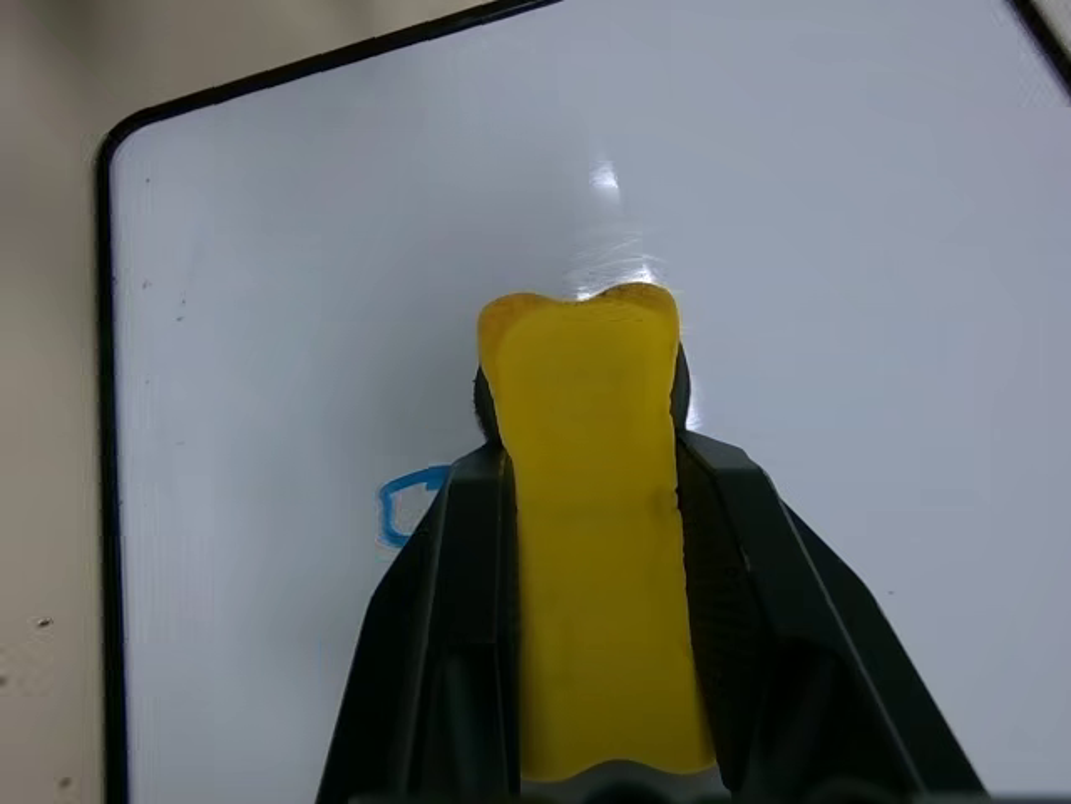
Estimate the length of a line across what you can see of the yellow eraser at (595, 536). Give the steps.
Actual size ≈ 5.8 cm
Edges: (576, 300), (614, 759)
Size in the image = √((614 - 576)² + (759 - 300)²) = 461 px
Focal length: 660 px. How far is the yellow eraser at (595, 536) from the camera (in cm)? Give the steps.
Depth = focal length × actual size / size in the image = 660 × 5.8 / 461 = 8.3 cm
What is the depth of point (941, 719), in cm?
5.8
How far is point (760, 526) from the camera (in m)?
0.070
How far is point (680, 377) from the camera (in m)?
0.097
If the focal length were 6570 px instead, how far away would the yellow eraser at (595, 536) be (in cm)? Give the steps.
Depth = focal length × actual size / size in the image = 6570 × 5.8 / 461 = 82.7 cm
